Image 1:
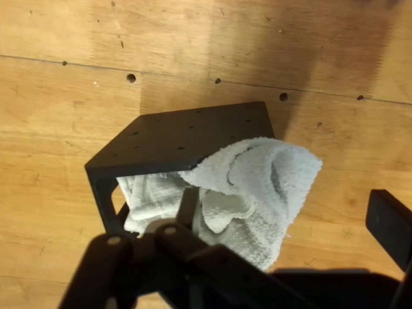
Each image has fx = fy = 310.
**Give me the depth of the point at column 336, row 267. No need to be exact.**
It's about 40cm away.

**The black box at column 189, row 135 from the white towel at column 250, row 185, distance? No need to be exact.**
Estimated: 8cm.

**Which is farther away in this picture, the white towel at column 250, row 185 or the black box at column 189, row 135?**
The black box is the farther one.

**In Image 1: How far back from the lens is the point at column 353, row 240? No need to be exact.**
Looks like 38cm.

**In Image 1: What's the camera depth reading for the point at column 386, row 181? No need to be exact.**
35cm from the camera.

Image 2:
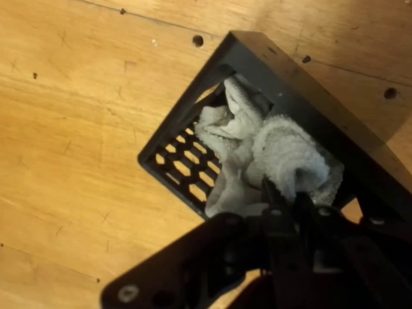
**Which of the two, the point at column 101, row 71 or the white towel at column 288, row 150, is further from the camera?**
The point at column 101, row 71, it's more distant.

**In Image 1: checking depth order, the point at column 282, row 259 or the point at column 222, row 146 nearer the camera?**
The point at column 222, row 146, by the look of it.

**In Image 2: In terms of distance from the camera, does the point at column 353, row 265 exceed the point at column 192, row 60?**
no

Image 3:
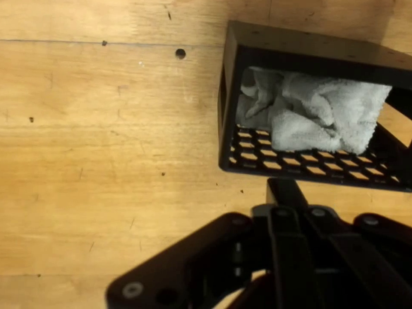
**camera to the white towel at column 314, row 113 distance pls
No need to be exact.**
About 23cm from the camera.

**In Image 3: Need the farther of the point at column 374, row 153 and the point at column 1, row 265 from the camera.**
The point at column 1, row 265 is the farther one.

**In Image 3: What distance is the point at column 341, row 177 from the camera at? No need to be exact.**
Depth: 22cm.

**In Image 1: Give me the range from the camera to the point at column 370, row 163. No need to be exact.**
34cm.

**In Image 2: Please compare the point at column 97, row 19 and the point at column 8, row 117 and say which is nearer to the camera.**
It's the point at column 97, row 19.

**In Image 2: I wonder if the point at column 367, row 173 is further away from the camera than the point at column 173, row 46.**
no

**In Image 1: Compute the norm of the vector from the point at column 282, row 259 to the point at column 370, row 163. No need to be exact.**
It's about 16cm.

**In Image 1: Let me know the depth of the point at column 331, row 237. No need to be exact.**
It's 38cm away.

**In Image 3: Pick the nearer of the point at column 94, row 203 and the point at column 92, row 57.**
Should be the point at column 92, row 57.

